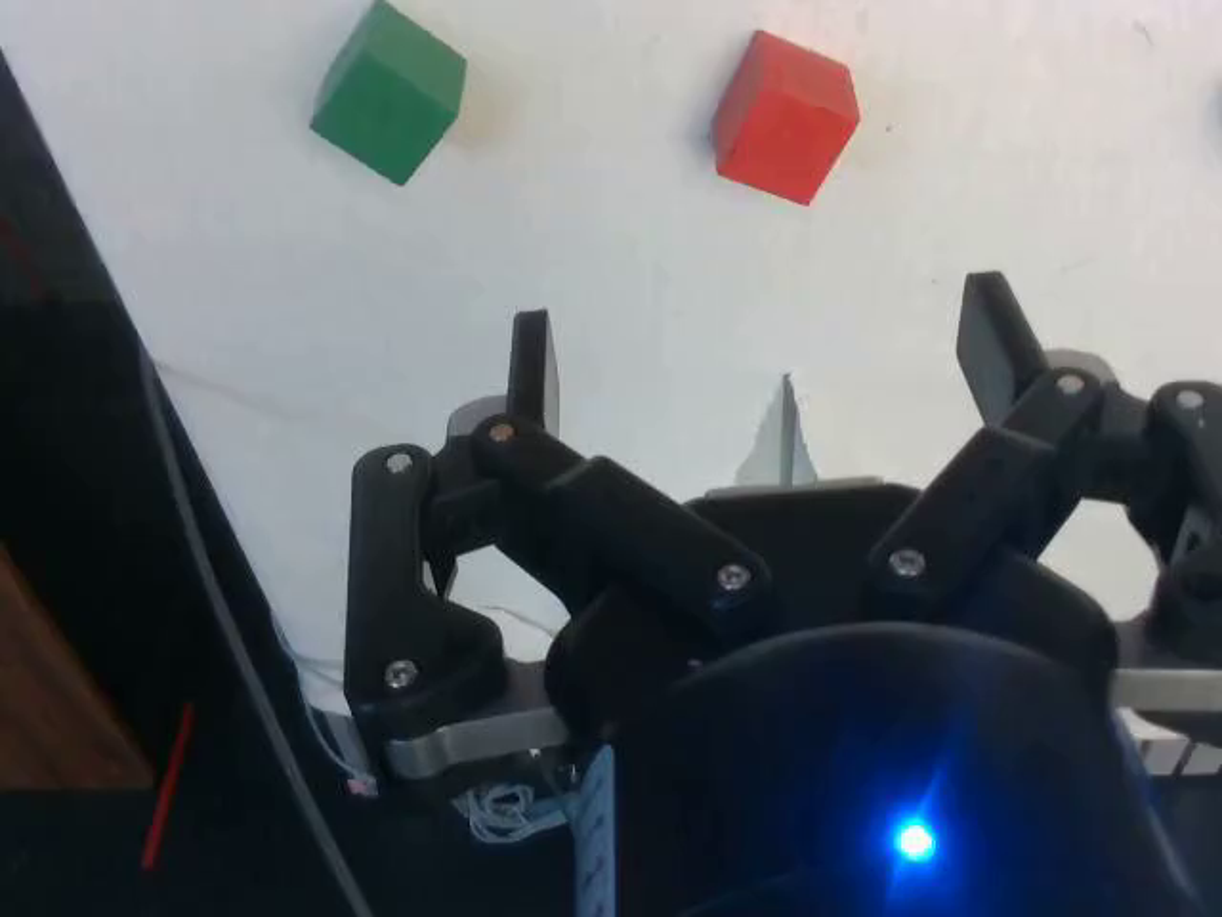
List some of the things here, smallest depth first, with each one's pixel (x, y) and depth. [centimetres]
- green cube: [394, 88], 51.2 cm
- red cube: [789, 111], 51.8 cm

